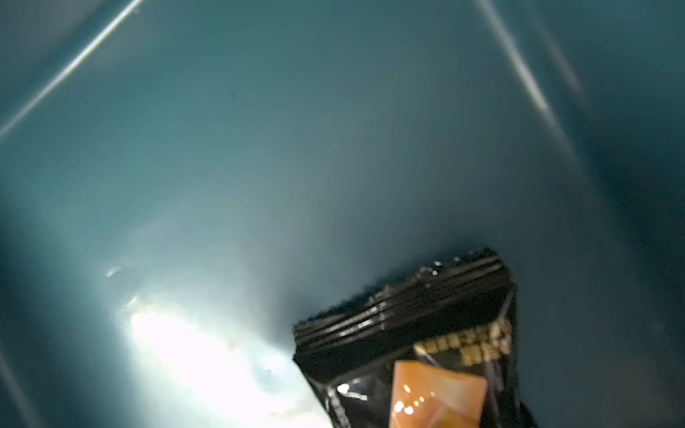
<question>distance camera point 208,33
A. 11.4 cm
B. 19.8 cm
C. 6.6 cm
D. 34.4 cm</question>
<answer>A.</answer>
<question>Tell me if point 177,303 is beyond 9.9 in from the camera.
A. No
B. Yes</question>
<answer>A.</answer>
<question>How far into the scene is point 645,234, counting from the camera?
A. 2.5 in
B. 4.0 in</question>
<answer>B.</answer>
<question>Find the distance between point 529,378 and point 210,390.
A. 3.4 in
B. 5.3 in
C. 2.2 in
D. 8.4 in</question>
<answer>A.</answer>
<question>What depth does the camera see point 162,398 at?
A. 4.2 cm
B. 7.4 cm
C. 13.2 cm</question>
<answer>C.</answer>
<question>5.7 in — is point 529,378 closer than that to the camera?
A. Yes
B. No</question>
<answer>A.</answer>
